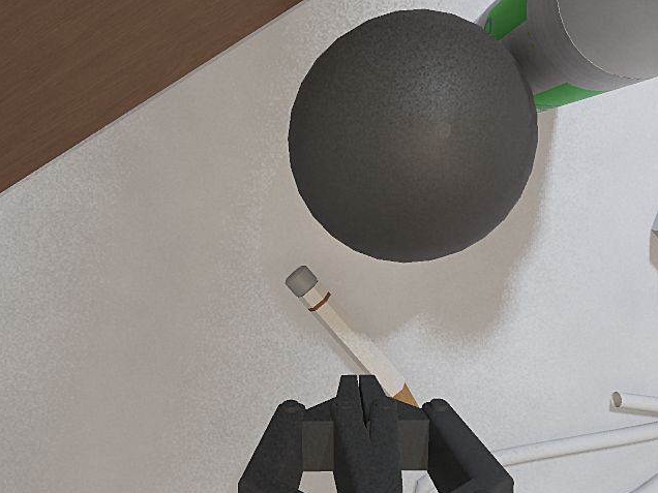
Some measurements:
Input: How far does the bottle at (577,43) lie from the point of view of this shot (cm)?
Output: 10.2 cm
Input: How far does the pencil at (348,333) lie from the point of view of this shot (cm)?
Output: 17.4 cm
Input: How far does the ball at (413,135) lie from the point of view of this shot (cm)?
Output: 10.2 cm
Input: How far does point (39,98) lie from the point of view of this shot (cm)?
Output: 101.5 cm
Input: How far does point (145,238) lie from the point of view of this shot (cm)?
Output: 17.5 cm
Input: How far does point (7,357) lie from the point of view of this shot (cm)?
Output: 17.9 cm
